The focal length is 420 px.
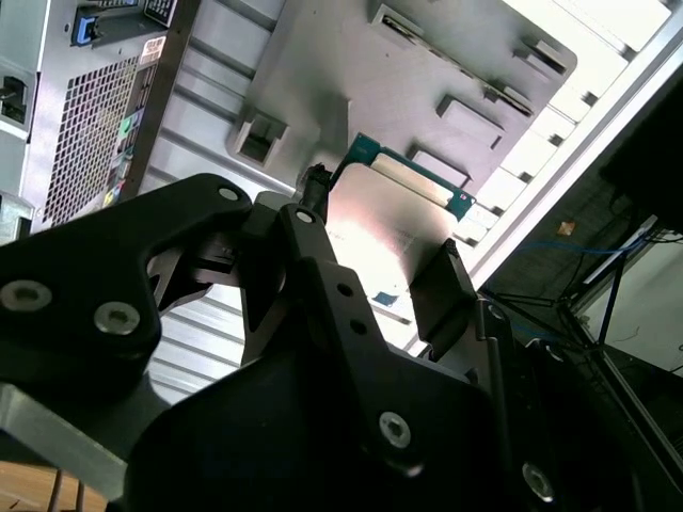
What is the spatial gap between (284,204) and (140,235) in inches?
2.02

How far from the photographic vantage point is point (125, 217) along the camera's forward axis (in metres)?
0.086

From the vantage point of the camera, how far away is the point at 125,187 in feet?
1.208

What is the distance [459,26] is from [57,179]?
290 mm

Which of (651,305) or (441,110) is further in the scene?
(651,305)

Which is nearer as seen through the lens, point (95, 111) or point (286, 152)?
point (95, 111)

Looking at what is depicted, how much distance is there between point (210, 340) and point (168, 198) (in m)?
0.456

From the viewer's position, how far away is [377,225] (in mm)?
152

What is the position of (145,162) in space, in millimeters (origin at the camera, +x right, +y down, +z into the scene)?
(-165, -77, 358)

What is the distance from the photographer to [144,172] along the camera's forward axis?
0.363 m

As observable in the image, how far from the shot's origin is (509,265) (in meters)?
1.410

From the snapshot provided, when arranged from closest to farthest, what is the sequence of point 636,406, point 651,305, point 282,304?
point 282,304 < point 636,406 < point 651,305

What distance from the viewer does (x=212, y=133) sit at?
0.359 m

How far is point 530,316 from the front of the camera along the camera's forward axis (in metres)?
1.420

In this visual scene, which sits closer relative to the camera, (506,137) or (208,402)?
(208,402)

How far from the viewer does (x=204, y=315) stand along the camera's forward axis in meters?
0.498

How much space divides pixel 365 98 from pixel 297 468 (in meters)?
0.320

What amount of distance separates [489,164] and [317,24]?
18.3 centimetres

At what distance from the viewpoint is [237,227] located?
10.8 centimetres

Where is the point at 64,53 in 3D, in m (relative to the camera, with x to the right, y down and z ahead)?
(-0.125, -0.090, 0.190)

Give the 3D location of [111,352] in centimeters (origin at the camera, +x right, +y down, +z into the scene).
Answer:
(-3.3, 1.4, 6.1)

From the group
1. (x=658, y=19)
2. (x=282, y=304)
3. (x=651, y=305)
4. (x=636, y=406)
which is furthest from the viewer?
(x=651, y=305)

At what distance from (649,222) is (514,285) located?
0.488 meters
